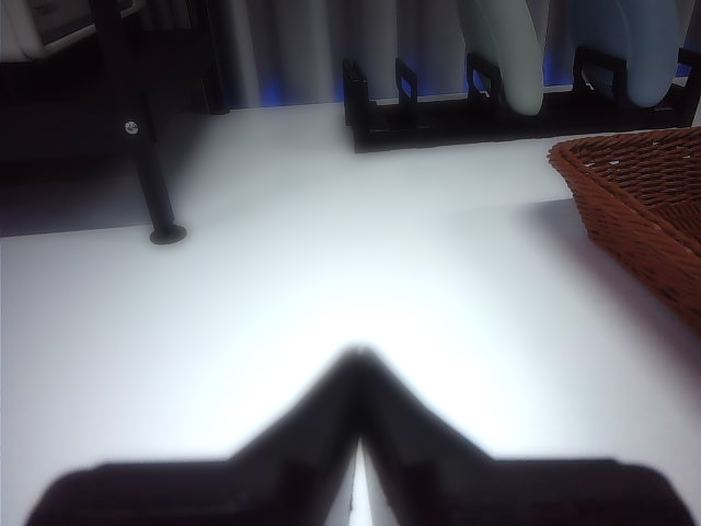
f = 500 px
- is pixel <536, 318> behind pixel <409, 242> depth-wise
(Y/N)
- N
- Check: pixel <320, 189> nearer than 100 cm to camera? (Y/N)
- Y
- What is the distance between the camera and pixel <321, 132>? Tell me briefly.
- The depth is 62.2 cm.
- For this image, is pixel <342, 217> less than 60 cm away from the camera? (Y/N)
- Y
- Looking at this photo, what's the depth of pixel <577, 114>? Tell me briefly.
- Estimated at 57.5 cm.
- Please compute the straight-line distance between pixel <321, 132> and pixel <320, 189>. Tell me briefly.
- Approximately 17.5 cm.
